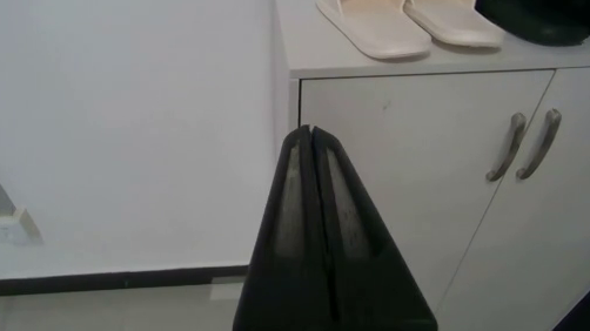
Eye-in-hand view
Does pixel x=409, y=241 fall at a range of less than 100 cm from the camera? (Y/N) Y
How far from pixel x=286, y=46 is pixel x=458, y=5? No need to be exact. about 23 cm
Can you measure pixel x=409, y=241 to pixel x=4, y=209? No need to be exact. about 86 cm
